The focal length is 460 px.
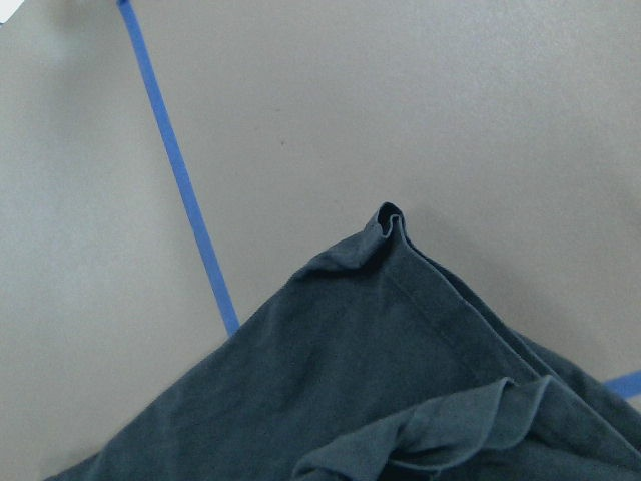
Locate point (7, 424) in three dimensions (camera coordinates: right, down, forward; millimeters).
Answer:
(-230, 136, 337)

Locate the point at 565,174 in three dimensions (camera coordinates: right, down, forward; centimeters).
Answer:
(11.9, -3.1, 22.7)

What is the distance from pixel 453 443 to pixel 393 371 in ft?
0.14

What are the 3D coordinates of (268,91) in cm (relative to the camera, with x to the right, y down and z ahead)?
(-3.3, -9.2, 28.9)

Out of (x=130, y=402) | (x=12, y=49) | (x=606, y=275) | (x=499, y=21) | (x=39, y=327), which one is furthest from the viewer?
(x=12, y=49)

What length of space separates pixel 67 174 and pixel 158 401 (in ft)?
0.59

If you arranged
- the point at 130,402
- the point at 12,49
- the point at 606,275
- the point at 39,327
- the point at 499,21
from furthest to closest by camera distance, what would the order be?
the point at 12,49 > the point at 39,327 > the point at 130,402 > the point at 499,21 > the point at 606,275

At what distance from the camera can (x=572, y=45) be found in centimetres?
23.1

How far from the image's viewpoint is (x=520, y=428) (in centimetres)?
21.2

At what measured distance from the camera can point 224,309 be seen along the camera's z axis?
0.931 feet

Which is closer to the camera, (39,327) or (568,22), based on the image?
(568,22)

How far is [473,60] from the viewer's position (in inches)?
9.75

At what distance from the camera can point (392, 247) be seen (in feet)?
0.79

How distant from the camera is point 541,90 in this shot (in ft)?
0.77

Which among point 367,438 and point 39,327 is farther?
point 39,327

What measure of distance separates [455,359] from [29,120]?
1.162 ft

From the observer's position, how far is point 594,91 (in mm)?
226

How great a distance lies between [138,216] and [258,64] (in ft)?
0.42

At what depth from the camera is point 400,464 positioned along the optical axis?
0.23 metres

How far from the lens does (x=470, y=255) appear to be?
23.8cm

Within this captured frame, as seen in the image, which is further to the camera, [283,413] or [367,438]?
[283,413]

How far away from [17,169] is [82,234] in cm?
8.8

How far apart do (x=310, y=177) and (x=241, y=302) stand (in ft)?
0.28
